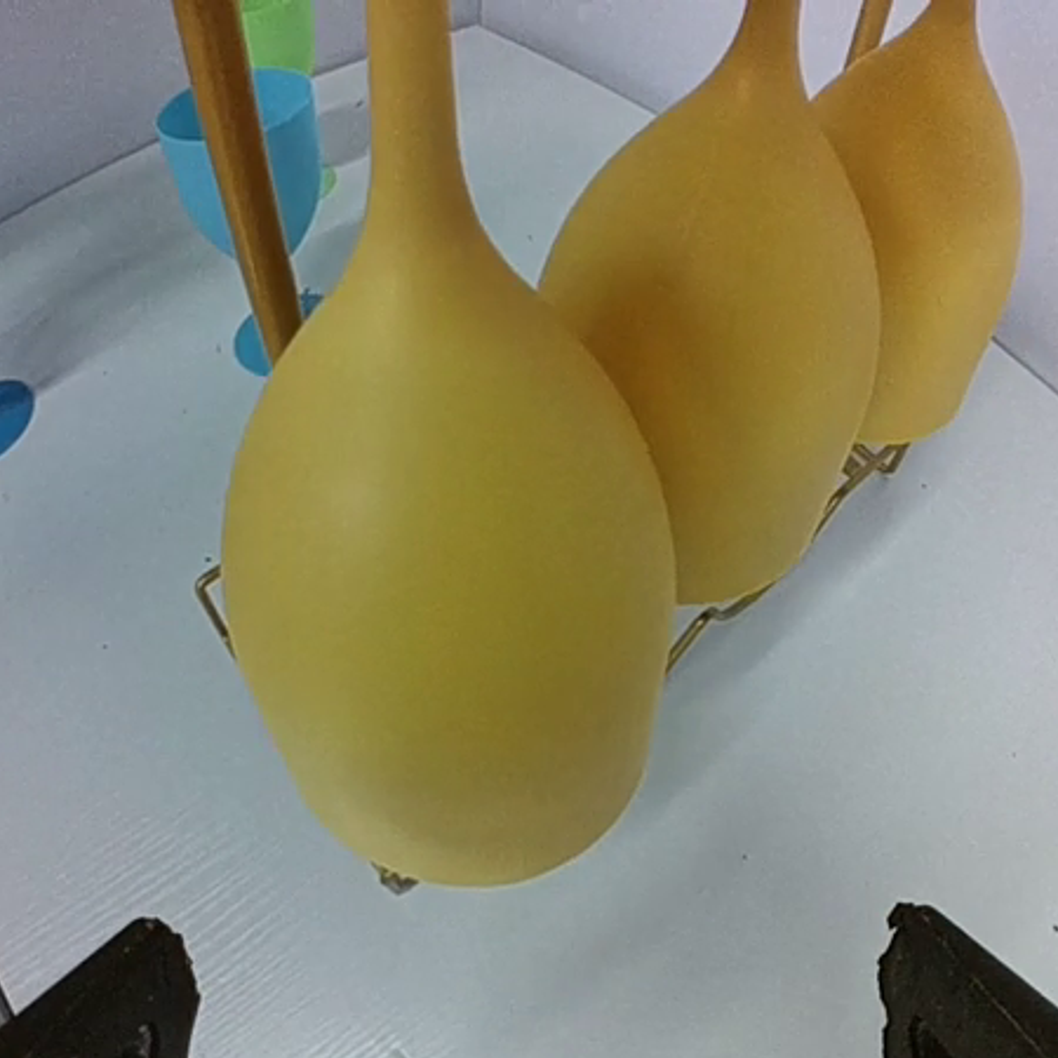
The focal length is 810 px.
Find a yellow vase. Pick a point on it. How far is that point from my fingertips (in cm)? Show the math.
Where the fingertips would meet: at (533, 977), depth ~ 9.3 cm
Yellow vase: at (447, 553), depth ~ 9.4 cm
Forward = object depth - fingertip depth = 9.4 - 9.3 = 0.1 cm
Right of the fingertips ~ -1.0 cm
Down from the fingertips ~ -5.4 cm
Total distance = sqrt(forward**2 + right**2 + down**2) = sqrt(0.1**2 + (-1.0)**2 + (-5.4)**2) = 5.5 cm
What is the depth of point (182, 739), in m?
0.345
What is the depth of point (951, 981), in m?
0.075
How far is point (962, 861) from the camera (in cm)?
32.0
